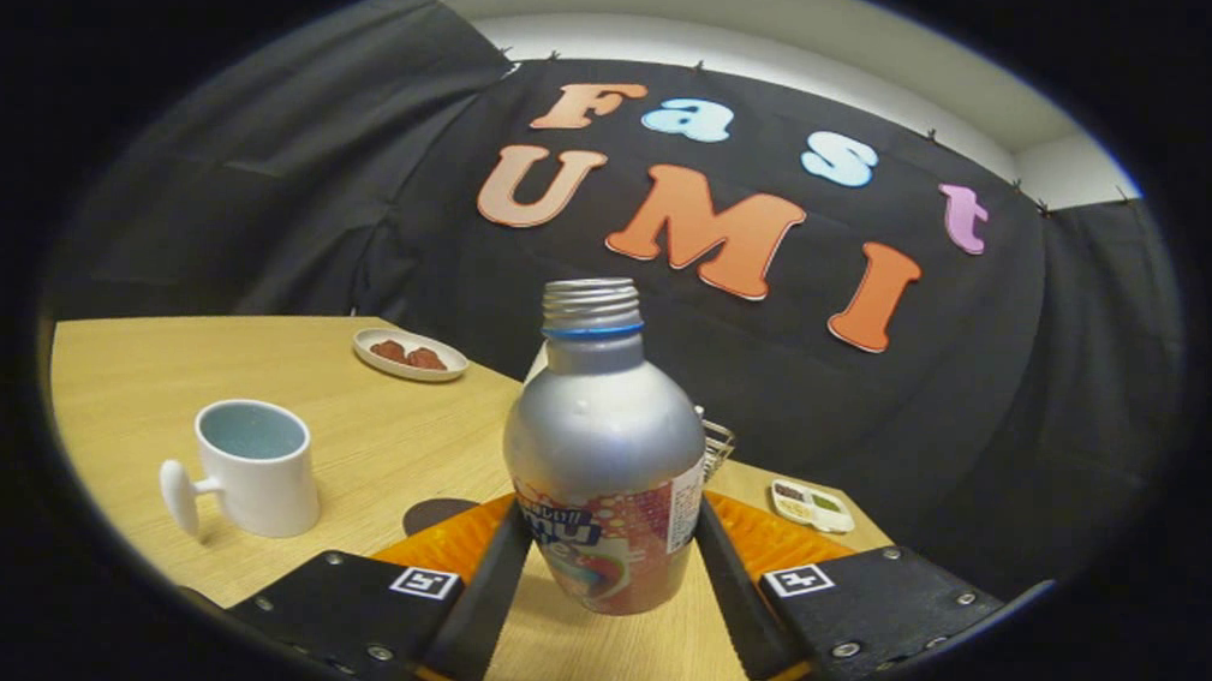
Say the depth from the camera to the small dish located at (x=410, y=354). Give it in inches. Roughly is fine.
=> Around 25 inches.
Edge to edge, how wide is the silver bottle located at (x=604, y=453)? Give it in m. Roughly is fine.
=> It measures about 0.06 meters.
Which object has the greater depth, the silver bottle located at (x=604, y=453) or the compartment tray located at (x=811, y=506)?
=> The compartment tray sits farther back.
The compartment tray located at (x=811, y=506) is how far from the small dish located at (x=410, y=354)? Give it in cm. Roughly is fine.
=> That's roughly 77 centimeters.
